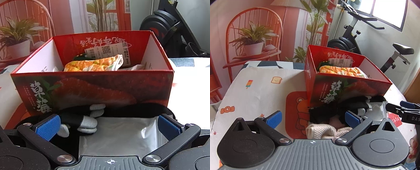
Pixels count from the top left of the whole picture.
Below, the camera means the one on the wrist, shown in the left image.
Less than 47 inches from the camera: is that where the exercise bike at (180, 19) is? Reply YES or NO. YES
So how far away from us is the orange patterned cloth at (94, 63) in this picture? Depth: 38.8 centimeters.
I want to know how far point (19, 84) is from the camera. Depth: 27.4 centimeters.
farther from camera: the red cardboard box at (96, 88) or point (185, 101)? Point (185, 101), I'd say.
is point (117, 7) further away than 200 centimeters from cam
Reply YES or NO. NO
